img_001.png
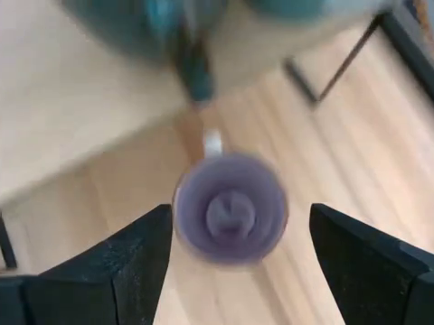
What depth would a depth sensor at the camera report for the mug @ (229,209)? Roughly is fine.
232mm.
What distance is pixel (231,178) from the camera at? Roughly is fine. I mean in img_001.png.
239mm.
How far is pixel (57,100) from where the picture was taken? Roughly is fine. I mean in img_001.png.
203mm.
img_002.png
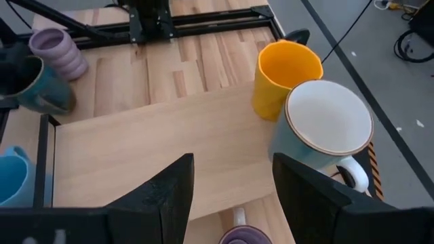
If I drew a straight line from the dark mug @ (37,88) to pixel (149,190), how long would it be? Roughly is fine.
471mm.
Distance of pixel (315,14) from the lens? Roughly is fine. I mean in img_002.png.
2154mm.
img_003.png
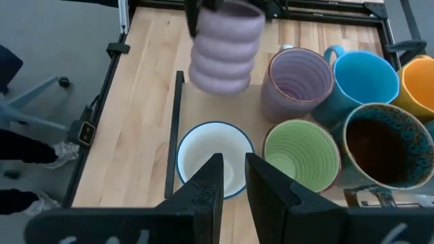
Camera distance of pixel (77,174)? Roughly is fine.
462mm.
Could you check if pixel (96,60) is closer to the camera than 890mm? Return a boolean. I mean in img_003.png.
False
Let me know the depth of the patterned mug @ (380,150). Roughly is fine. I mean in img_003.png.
287mm.
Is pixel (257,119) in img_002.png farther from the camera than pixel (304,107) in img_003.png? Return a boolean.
True
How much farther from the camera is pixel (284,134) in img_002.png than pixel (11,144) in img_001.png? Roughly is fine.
60mm.
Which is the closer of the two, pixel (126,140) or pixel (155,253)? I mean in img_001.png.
Pixel (155,253).
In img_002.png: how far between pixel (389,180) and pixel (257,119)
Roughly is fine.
1456mm.
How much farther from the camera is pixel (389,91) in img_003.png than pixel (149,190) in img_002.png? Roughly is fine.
232mm.
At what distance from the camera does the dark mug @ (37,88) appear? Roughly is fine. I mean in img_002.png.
410mm.
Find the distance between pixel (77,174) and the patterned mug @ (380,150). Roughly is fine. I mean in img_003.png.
541mm.
